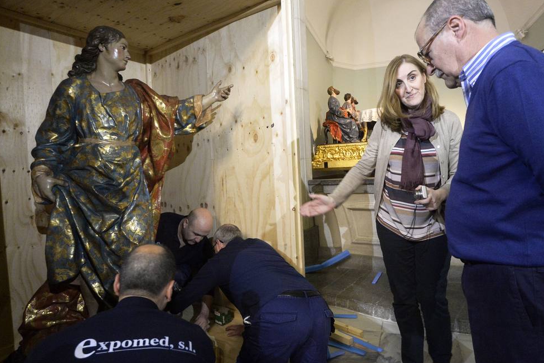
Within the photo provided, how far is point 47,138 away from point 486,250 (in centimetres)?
214

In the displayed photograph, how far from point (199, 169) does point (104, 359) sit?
2005 mm

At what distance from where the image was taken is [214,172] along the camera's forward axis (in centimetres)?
293

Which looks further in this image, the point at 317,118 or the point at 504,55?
the point at 317,118

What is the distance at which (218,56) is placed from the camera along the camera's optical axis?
2.79m

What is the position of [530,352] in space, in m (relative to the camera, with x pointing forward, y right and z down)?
(1.02, 0.72, 0.48)

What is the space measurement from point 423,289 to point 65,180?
6.55 ft

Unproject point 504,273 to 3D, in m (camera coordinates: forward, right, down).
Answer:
(1.04, 0.66, 0.26)

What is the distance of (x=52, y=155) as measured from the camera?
2.12 meters

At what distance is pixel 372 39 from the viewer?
10.7 m

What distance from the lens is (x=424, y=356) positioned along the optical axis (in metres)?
2.67

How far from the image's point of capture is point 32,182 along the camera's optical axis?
2097 millimetres

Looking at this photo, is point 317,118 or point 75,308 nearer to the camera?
point 75,308

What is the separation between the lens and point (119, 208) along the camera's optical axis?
7.05 feet

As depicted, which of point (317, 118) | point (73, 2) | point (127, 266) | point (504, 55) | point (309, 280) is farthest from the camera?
point (317, 118)

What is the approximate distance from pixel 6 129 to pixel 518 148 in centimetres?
281

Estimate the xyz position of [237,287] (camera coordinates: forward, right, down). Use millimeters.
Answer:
(2131, -181, 578)

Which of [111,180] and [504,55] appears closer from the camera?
[504,55]

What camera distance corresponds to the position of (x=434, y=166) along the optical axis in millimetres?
2066

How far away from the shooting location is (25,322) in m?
2.19

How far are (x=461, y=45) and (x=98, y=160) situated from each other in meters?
1.80

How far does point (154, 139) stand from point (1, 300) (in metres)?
1.38

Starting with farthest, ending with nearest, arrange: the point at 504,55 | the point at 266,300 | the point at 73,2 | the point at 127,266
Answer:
the point at 73,2, the point at 266,300, the point at 127,266, the point at 504,55
